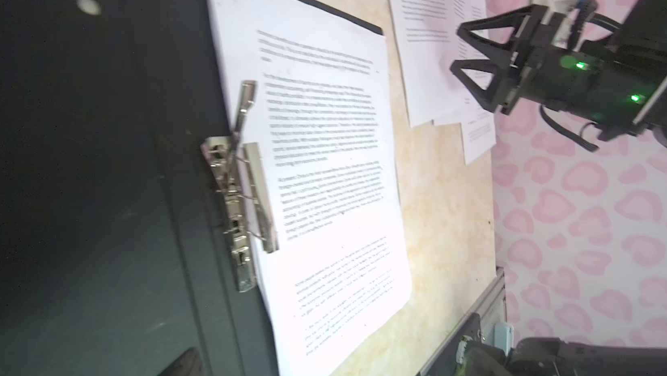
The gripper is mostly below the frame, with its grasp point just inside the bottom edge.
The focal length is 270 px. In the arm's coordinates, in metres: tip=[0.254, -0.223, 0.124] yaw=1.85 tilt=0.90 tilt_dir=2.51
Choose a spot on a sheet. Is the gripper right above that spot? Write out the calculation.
Sheet: at (322, 177)
Where the gripper would land: (201, 298)
Gap right in the picture ~ 0.102 m
Gap up in the picture ~ 0.083 m
Picture right, in the arm's axes = (cos(yaw), sin(yaw)) = (cos(1.85), sin(1.85)) = (-0.276, 0.961)
Picture up, in the arm's axes = (-sin(yaw), cos(yaw)) = (-0.961, -0.276)
Move = gap right * picture right + gap up * picture up = 0.102 * (-0.276, 0.961) + 0.083 * (-0.961, -0.276) = (-0.108, 0.075) m
Target = tip + move = (0.254, -0.223) + (-0.108, 0.075) = (0.146, -0.148) m
Length of the move = sqrt((-0.108)**2 + 0.075**2) = 0.131 m
Lined up (within 0.02 m)? 0.131 >= 0.02, so no
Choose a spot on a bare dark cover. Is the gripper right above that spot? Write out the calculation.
Bare dark cover: at (59, 177)
Where the gripper would land: (201, 298)
Gap right in the picture ~ -0.067 m
Gap up in the picture ~ 0.066 m
Picture right, in the arm's axes = (cos(yaw), sin(yaw)) = (cos(1.85), sin(1.85)) = (-0.276, 0.961)
Picture up, in the arm's axes = (-sin(yaw), cos(yaw)) = (-0.961, -0.276)
Move = gap right * picture right + gap up * picture up = -0.067 * (-0.276, 0.961) + 0.066 * (-0.961, -0.276) = (-0.045, -0.083) m
Target = tip + move = (0.254, -0.223) + (-0.045, -0.083) = (0.209, -0.306) m
Length of the move = sqrt((-0.045)**2 + (-0.083)**2) = 0.094 m
Lined up (within 0.02 m)? 0.094 >= 0.02, so no
